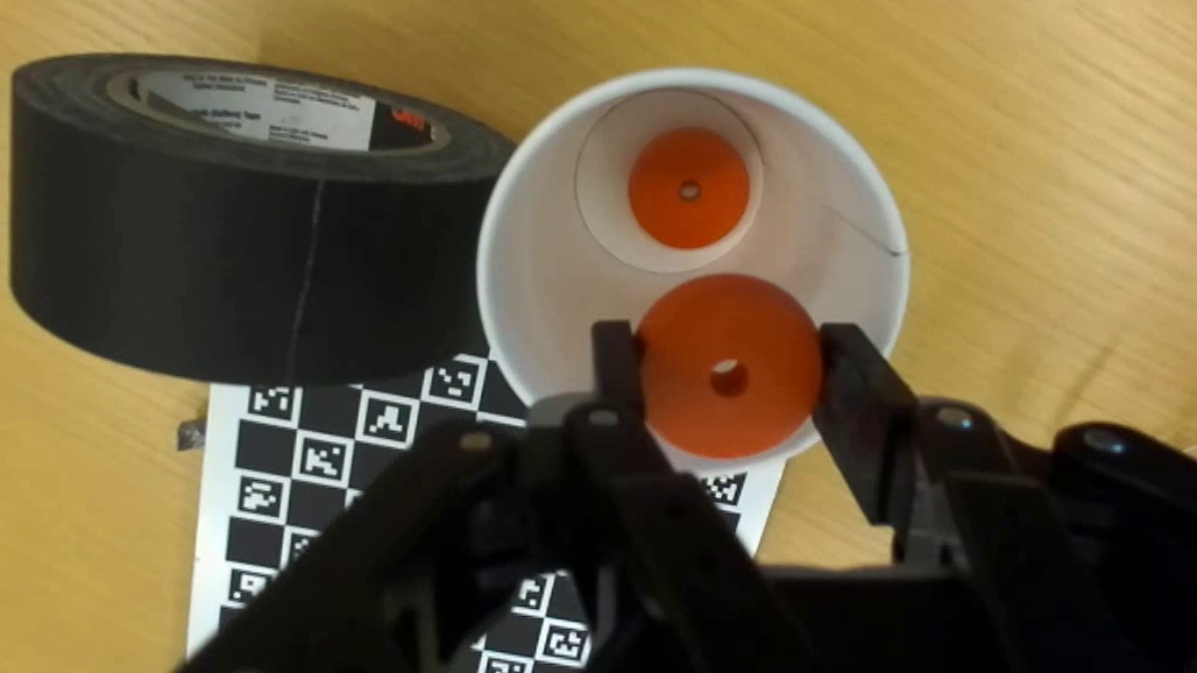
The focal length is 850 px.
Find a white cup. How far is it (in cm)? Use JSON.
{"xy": [573, 266], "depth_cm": 25.0}
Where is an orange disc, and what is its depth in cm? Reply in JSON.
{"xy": [687, 178], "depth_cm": 26.6}
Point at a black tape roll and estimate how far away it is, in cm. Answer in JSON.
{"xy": [252, 199], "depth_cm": 16.8}
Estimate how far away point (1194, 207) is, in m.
0.267
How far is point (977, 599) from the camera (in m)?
0.085
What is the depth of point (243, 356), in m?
0.178
